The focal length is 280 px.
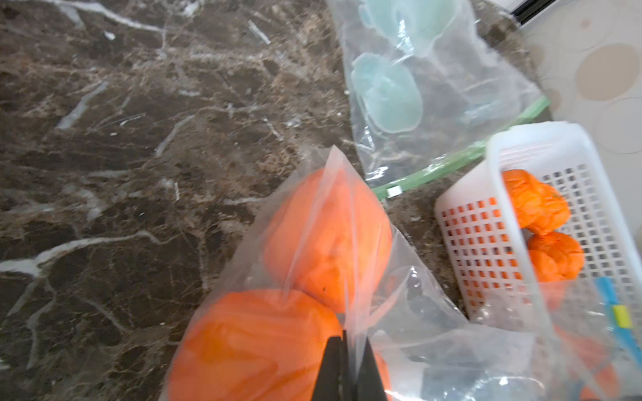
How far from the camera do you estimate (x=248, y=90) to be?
0.854 ft

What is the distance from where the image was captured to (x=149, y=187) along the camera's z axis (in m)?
0.21

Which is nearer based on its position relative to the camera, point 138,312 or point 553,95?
point 138,312

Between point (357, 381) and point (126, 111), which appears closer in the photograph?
point (357, 381)

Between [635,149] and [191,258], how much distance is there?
2.578 ft

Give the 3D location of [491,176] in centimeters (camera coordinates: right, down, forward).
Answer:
(14.3, -1.9, 22.4)

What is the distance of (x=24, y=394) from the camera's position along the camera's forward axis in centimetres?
16.5

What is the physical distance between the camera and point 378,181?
29.6cm

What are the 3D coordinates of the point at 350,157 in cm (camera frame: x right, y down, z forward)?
(3.2, -4.2, 29.5)

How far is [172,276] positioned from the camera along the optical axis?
20.4 centimetres

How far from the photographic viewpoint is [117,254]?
0.19 m

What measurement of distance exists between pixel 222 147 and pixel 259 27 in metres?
0.13

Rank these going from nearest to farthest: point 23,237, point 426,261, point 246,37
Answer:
point 23,237
point 246,37
point 426,261

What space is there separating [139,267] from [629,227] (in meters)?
0.81

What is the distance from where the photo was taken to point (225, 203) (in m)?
0.23

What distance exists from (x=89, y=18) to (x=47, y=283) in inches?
6.82

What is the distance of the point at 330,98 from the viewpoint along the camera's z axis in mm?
301

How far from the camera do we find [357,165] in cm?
29.6

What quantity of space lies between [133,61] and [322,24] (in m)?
0.19

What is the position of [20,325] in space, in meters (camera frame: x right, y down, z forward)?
(-0.160, 0.062, 0.170)

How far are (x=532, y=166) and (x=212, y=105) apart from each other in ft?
1.40

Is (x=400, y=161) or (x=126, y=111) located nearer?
(x=126, y=111)

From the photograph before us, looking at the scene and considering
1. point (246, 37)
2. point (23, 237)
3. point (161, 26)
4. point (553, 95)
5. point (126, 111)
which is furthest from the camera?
point (553, 95)
